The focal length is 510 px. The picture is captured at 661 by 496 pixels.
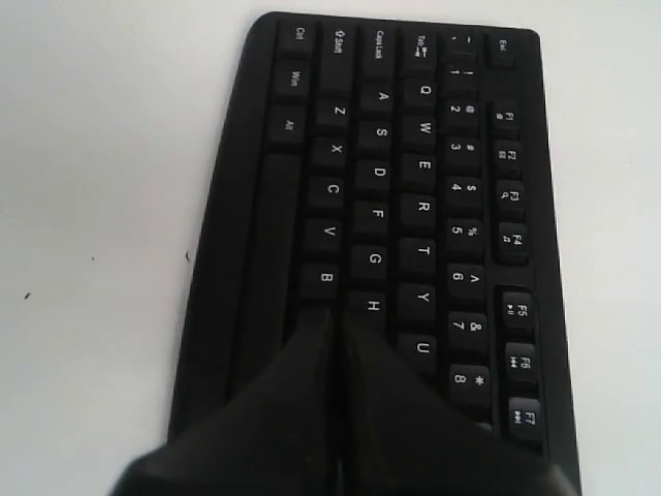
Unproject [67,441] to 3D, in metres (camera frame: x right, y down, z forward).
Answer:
(-0.099, 0.081, 0.194)

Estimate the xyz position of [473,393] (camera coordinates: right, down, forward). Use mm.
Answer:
(52, 60, 184)

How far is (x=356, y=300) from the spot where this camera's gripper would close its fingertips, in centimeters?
7.6

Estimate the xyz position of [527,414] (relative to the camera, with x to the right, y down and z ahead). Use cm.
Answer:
(7.0, 6.6, 18.2)

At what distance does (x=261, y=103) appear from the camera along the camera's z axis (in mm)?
230

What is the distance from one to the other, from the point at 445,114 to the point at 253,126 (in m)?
0.09

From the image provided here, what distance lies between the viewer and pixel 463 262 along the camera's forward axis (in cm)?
20.3

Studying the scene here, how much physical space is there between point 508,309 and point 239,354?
0.339ft

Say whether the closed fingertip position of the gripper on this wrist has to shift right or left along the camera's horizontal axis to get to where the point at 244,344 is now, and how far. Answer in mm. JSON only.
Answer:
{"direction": "left", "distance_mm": 34}

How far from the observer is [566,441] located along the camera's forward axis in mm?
182

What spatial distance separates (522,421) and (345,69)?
162 mm

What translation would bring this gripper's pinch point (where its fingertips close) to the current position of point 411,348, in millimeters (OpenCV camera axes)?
(29, 11, 69)

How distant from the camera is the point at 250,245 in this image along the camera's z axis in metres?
0.21

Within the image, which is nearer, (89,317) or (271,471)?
(271,471)

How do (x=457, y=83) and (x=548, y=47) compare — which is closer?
(x=457, y=83)

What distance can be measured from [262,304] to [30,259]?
0.10 metres

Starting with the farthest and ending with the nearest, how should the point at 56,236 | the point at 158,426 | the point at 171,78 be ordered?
the point at 171,78 > the point at 56,236 > the point at 158,426

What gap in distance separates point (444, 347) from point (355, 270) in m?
0.04

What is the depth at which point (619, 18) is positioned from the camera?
0.900 feet

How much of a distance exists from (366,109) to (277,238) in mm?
71

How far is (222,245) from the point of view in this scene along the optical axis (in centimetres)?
20.8

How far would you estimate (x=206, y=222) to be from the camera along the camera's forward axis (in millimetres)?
214

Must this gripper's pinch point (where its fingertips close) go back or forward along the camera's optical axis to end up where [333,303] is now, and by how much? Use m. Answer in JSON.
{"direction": "forward", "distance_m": 0.076}

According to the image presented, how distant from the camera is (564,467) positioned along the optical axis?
17.9 cm

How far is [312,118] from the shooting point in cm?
22.7

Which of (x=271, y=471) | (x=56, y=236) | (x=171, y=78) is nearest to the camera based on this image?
(x=271, y=471)

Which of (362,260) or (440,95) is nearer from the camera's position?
(362,260)
